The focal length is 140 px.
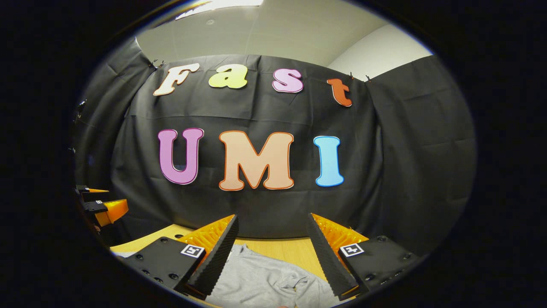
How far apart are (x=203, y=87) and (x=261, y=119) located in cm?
42.8

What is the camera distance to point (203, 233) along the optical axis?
0.090 meters

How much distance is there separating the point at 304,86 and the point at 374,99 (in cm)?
65.7

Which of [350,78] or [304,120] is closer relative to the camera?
[304,120]

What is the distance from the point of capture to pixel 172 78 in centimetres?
54.1

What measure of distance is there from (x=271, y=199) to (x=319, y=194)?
0.246 m

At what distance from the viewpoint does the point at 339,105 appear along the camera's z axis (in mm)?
807

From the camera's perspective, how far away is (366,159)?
72.0cm

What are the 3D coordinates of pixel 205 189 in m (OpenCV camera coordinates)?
(-0.342, 0.184, 0.612)

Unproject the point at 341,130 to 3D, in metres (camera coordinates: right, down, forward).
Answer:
(0.427, -0.193, 0.768)

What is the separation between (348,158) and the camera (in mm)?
727

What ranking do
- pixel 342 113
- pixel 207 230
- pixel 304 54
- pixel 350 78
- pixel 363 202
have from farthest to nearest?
pixel 304 54
pixel 350 78
pixel 342 113
pixel 363 202
pixel 207 230

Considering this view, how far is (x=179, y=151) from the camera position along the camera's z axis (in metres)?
0.583

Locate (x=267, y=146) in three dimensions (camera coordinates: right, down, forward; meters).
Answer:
(-0.028, -0.063, 0.674)

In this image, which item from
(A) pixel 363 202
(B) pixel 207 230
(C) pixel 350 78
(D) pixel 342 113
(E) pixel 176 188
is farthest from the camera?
(C) pixel 350 78

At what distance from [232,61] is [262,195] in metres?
0.986

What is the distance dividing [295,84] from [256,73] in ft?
0.895

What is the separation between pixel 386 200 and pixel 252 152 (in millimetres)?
902

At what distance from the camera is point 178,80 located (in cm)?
56.4

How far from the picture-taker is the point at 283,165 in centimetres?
67.2

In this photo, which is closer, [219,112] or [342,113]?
[219,112]

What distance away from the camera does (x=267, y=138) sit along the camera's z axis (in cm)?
68.2

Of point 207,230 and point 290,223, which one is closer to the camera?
point 207,230
